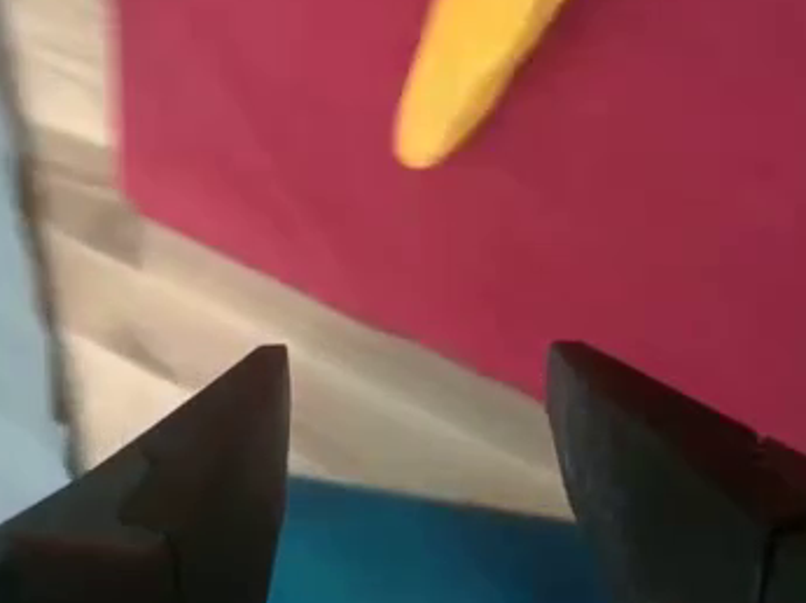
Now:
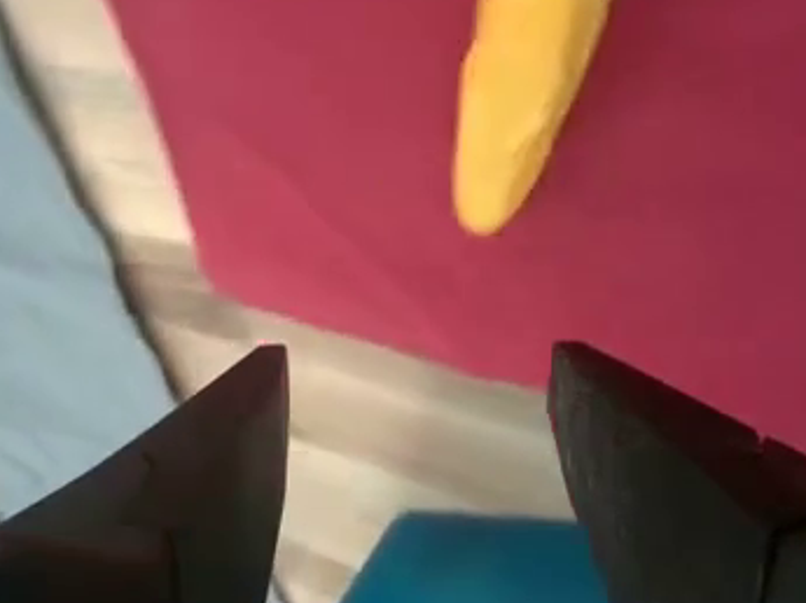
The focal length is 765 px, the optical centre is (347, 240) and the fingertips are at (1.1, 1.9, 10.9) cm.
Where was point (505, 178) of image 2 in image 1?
[449, 115]
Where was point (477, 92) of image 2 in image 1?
[442, 22]
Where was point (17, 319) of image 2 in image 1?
out of view
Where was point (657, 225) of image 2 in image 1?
[581, 185]
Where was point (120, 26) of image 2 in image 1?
out of view
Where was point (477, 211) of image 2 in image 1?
[415, 143]
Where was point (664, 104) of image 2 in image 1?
[613, 68]
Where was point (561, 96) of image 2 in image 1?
[523, 42]
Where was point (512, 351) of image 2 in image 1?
[421, 305]
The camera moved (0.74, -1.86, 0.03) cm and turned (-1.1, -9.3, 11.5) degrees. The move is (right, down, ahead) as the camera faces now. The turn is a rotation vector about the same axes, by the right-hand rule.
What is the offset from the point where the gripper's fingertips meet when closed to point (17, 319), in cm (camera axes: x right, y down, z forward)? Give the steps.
Same point in image 1: out of view, so can't triangulate
Depth ≈ 26.0 cm
Right of the camera = (x − centre x) × depth / focal length = (17 − 347) × 26.0 / 765 = -11.2 cm
Down from the camera = (y − centre y) × depth / focal length = (319 − 240) × 26.0 / 765 = 2.7 cm
Offset = (right, down, depth) − fingertips = (-11.2, 2.7, 26.0) − (1.1, 1.9, 10.9) = (-12.3, 0.8, 15.1) cm
Would the fingertips close on that exact spot? no
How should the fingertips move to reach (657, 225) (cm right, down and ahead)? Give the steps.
Same point in image 1: (581, 185)
Lens distortion: small
With the camera's turn undone = (581, 185) rotated by (1.1, 9.3, -11.5) degrees = (706, 105)
Shift in y = 105 − 225 = -120 px
Pixels from centre = 105 − 240 = -135 px
Depth = (focal length × move down − pixels from centre × move ahead) / shift = (765 × (-1.86) − (-135) × 0.03) / (-120) = (-1422.9 − (-4.05)) / (-120) = -1418.85 / (-120) = 11.8 cm
Right of the camera = (x − centre x) × depth / focal length = (657 − 347) × 11.8 / 765 = 4.8 cm
Down from the camera = (y − centre y) × depth / focal length = (225 − 240) × 11.8 / 765 = -0.2 cm
Offset = (right, down, depth) − fingertips = (4.8, -0.2, 11.8) − (1.1, 1.9, 10.9) = (3.7, -2.1, 0.9) cm
Would the fingertips close on that exact spot? no
